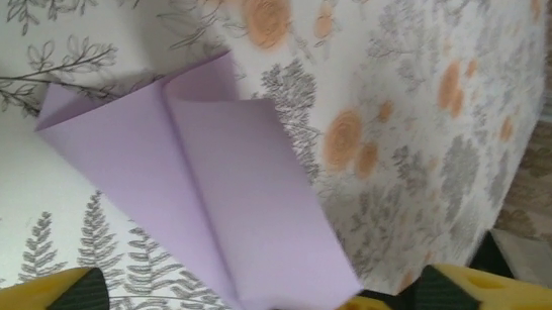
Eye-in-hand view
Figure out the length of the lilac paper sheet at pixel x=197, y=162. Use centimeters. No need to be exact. 12 cm
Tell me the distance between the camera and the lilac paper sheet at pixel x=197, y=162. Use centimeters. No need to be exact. 15 cm
